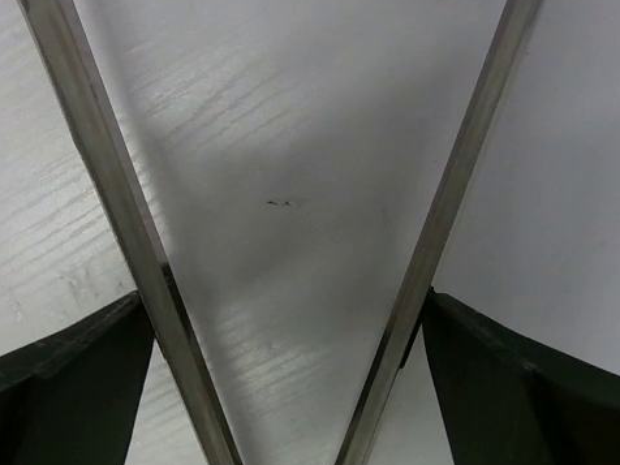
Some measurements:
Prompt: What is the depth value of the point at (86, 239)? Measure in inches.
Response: About 5.8 inches

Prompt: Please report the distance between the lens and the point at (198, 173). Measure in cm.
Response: About 14.3 centimeters

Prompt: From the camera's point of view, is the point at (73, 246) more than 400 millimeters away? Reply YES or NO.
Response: NO

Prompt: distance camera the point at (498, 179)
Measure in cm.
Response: About 14.5 centimeters

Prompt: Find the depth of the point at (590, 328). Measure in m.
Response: About 0.157 meters

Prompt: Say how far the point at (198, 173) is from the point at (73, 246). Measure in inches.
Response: About 1.7 inches

